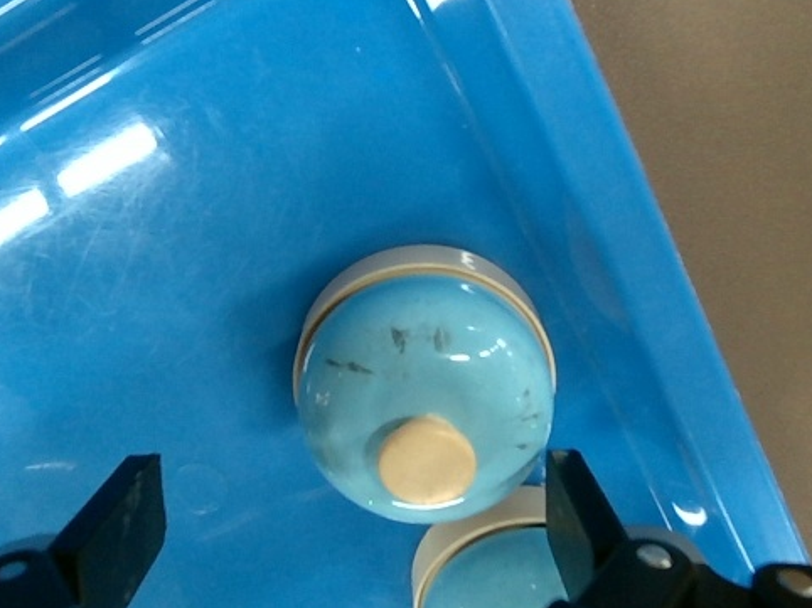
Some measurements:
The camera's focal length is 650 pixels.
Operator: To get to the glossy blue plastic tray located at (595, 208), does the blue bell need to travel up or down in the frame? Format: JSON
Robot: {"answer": "up"}
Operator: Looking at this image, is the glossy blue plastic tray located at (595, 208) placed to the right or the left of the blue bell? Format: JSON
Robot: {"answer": "right"}
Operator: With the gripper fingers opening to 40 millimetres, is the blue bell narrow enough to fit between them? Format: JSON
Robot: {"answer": false}
